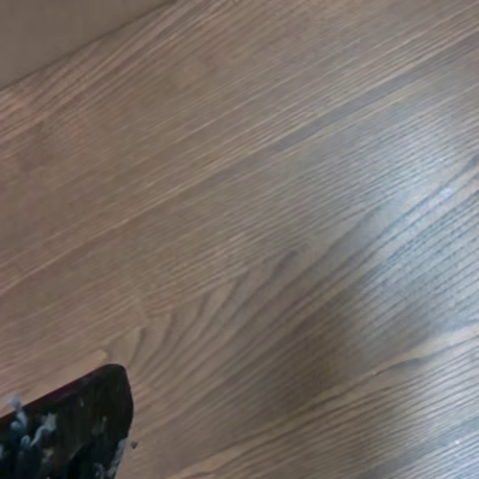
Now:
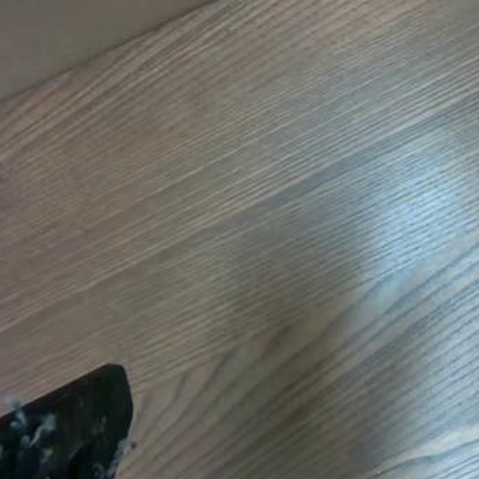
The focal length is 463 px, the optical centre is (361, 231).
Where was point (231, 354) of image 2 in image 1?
[245, 277]
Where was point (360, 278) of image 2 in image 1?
[354, 209]
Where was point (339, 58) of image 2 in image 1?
[331, 21]
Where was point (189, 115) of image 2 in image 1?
[202, 75]
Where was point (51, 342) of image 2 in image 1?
[91, 272]
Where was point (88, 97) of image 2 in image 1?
[115, 62]
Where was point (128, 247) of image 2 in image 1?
[154, 189]
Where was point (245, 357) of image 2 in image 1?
[257, 279]
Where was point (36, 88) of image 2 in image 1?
[70, 56]
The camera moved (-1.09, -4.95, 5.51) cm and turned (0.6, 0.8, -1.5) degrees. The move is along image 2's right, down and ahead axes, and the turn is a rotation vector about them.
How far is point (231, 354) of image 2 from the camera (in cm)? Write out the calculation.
Match in image 1: (245, 277)
Lens distortion: small
With the camera's turn undone = (245, 277) rotated by (-0.6, -0.8, 1.5) degrees = (237, 279)
Parallax in y = 279 − 354 = -75 px
Pixels from centre = 279 − 231 = 48 px
Depth = (focal length × move down − pixels from centre × move ahead) / parallax = (463 × (-4.95) − 48 × 5.51) / (-75) = (-2291.85 − 264.48) / (-75) = -2556.33 / (-75) = 34.1 cm
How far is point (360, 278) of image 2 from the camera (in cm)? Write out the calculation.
Match in image 1: (354, 209)
Lens distortion: small
With the camera's turn undone = (354, 209) rotated by (-0.6, -0.8, 1.5) degrees = (348, 214)
Parallax in y = 214 − 278 = -64 px
Pixels from centre = 214 − 231 = -17 px
Depth = (focal length × move down − pixels from centre × move ahead) / parallax = (463 × (-4.95) − (-17) × 5.51) / (-64) = (-2291.85 − (-93.67)) / (-64) = -2198.18 / (-64) = 34.3 cm
